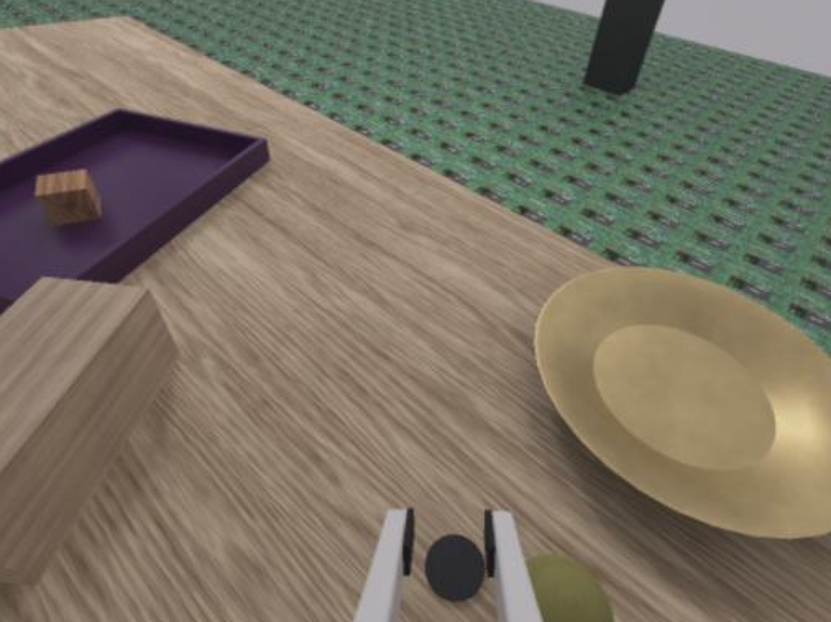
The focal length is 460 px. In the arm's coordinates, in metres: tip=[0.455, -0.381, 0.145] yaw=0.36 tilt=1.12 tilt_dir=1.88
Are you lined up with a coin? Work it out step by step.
Coin: pixel (454, 568)
Where the gripper would land if lowered vertically: (434, 584)
Offset right in the image ≈ 0.008 m
Offset up in the image ≈ 0.005 m
Image right, in the arm's axes = (cos(yaw), sin(yaw)) = (cos(0.36), sin(0.36)) = (0.936, 0.352)
Image up, in the arm's axes = (-sin(yaw), cos(yaw)) = (-0.352, 0.936)
Move = offset right × image right + offset up × image up = 0.008 × (0.936, 0.352) + 0.005 × (-0.352, 0.936) = (0.006, 0.007) m
New position = tip + move = (0.455, -0.381) + (0.006, 0.007) = (0.461, -0.374) m
Distance to move = √(0.006² + 0.007²) = 0.009 m
Lined up (within 0.02 m)? 0.009 < 0.02, so yes
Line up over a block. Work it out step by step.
Block: pixel (61, 411)
Where the gripper would land if lowered vertically: (434, 584)
Offset right in the image ≈ -0.149 m
Offset up in the image ≈ 0.041 m
Image right, in the arm's axes = (cos(yaw), sin(yaw)) = (cos(0.36), sin(0.36)) = (0.936, 0.352)
Image up, in the arm's axes = (-sin(yaw), cos(yaw)) = (-0.352, 0.936)
Move = offset right × image right + offset up × image up = -0.149 × (0.936, 0.352) + 0.041 × (-0.352, 0.936) = (-0.154, -0.014) m
New position = tip + move = (0.455, -0.381) + (-0.154, -0.014) = (0.301, -0.395) m
Distance to move = √((-0.154)² + (-0.014)²) = 0.155 m
Lined up before the move (within 0.02 m)? 0.155 ≥ 0.02, so no
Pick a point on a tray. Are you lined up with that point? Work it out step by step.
Tray: pixel (127, 191)
Where the gripper would land if lowered vertically: (434, 584)
Offset right in the image ≈ -0.255 m
Offset up in the image ≈ 0.268 m
Image right, in the arm's axes = (cos(yaw), sin(yaw)) = (cos(0.36), sin(0.36)) = (0.936, 0.352)
Image up, in the arm's axes = (-sin(yaw), cos(yaw)) = (-0.352, 0.936)
Move = offset right × image right + offset up × image up = -0.255 × (0.936, 0.352) + 0.268 × (-0.352, 0.936) = (-0.333, 0.161) m
New position = tip + move = (0.455, -0.381) + (-0.333, 0.161) = (0.122, -0.220) m
Distance to move = √((-0.333)² + 0.161²) = 0.370 m
Lined up (within 0.02 m)? 0.370 ≥ 0.02, so no
